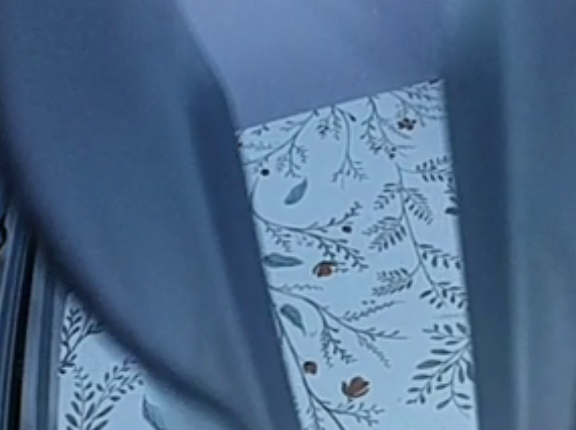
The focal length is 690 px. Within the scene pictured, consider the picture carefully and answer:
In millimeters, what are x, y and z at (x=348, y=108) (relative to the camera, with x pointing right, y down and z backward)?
(43, -76, -488)

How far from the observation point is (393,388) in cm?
28.8

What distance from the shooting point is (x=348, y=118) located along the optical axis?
1.568 feet

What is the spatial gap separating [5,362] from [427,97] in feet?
1.079

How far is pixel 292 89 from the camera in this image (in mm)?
553

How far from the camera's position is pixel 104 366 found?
1.111 feet

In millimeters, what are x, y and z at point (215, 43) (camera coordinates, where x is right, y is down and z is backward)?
(-58, -130, -518)

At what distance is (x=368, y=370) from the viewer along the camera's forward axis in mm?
299

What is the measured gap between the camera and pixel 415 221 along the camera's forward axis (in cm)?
37.3

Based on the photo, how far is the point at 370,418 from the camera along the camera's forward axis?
10.96 inches

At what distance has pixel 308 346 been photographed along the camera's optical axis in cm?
31.9

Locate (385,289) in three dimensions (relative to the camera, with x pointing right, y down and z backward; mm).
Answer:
(48, 37, -337)

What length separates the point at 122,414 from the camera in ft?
1.018
